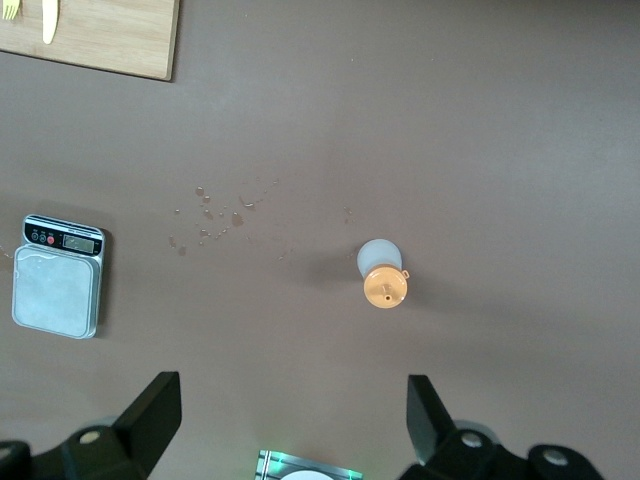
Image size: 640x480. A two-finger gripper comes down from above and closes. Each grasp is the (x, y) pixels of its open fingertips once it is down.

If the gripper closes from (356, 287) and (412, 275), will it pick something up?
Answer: Yes

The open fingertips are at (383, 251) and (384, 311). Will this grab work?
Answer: Yes

